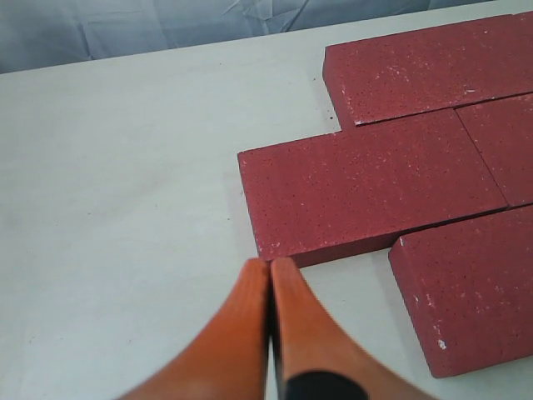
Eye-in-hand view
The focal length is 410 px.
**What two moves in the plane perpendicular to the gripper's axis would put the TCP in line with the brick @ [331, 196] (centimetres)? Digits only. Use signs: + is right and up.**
(6.2, -8.0)

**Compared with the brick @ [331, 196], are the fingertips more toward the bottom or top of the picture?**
bottom

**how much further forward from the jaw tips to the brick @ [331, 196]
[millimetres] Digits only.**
263

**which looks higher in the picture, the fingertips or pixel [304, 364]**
the fingertips

